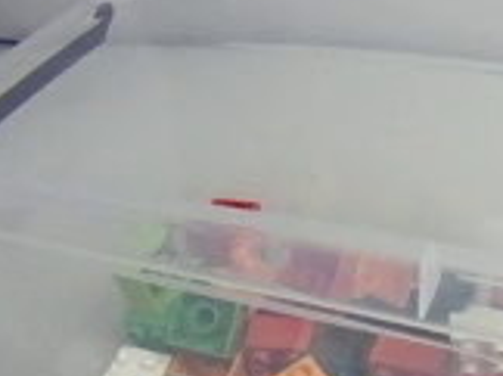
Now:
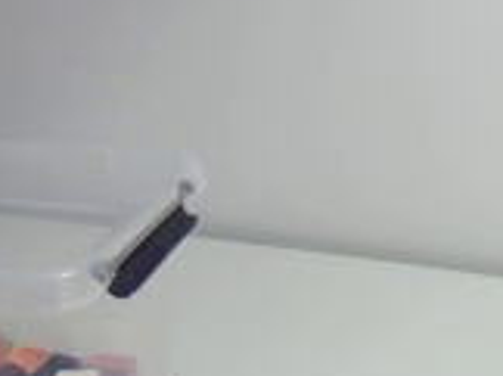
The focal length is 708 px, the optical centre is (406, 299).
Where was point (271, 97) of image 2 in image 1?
out of view
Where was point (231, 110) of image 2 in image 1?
out of view
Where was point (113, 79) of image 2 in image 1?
out of view
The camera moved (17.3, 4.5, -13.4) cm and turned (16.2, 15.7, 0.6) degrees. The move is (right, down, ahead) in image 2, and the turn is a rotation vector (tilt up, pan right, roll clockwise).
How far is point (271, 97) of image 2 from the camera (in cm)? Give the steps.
Match in image 1: out of view, so can't triangulate
Estimated depth ≈ 68.3 cm
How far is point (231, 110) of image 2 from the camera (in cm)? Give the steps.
Match in image 1: out of view, so can't triangulate
Estimated depth ≈ 69.2 cm
